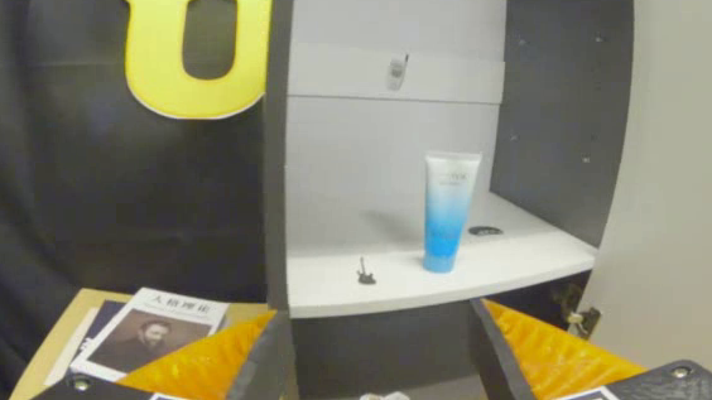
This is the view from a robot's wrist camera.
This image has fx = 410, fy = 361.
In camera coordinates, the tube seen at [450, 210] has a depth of 39 cm.
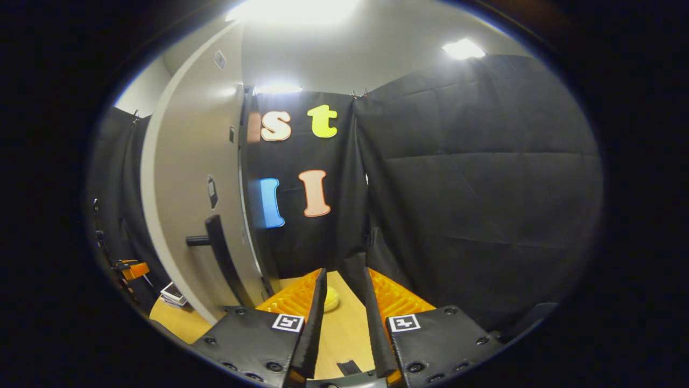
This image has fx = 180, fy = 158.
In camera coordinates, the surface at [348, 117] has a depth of 108 cm.
